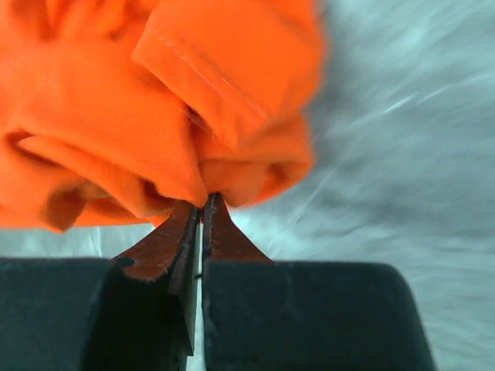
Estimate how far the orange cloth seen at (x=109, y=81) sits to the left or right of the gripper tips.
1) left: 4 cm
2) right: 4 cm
1
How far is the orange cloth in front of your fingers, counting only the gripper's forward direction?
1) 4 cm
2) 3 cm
1
